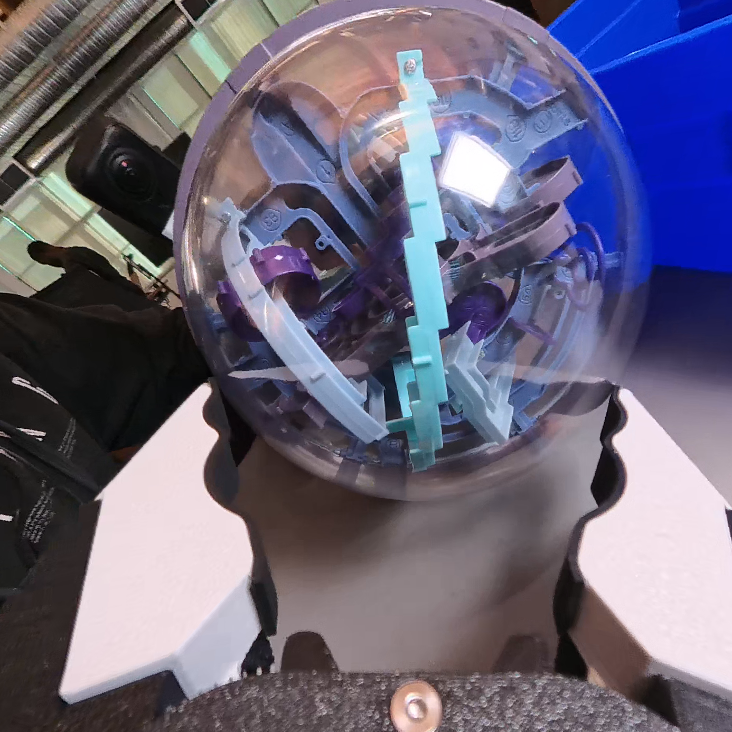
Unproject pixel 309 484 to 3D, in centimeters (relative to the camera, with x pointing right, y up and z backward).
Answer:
(-3.6, -8.1, -28.6)

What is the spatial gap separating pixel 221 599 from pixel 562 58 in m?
0.152

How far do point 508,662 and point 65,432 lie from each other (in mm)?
429

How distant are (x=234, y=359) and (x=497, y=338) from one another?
77 mm

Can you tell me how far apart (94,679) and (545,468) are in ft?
0.526

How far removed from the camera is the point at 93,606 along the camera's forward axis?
0.066m

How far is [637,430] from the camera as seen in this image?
94 mm

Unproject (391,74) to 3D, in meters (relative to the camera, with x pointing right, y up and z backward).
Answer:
(0.008, 0.075, -0.121)

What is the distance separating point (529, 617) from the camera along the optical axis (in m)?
0.132

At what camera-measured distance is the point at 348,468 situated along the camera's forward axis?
132mm

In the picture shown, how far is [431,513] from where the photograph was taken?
0.196m

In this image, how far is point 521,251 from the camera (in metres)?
0.115

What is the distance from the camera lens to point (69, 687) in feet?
0.184

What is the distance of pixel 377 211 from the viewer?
0.118 m

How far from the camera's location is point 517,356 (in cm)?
11.6

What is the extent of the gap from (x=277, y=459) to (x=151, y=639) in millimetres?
290

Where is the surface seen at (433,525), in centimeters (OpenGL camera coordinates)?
(3.2, -7.5, -18.9)
